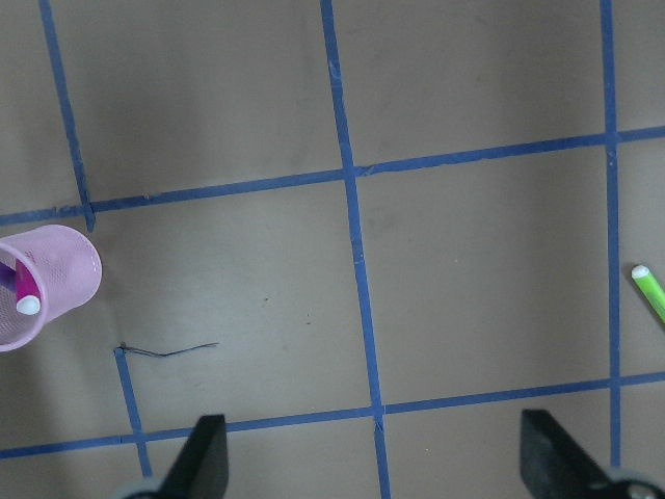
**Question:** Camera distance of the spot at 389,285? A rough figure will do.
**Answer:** The depth is 46 centimetres.

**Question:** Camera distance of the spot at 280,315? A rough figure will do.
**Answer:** The depth is 47 centimetres.

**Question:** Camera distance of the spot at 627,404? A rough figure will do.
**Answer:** The depth is 48 centimetres.

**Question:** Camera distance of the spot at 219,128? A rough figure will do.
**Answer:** The depth is 43 centimetres.

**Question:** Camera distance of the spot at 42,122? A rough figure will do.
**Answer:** The depth is 43 centimetres.

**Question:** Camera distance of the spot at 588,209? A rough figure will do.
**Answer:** The depth is 45 centimetres.

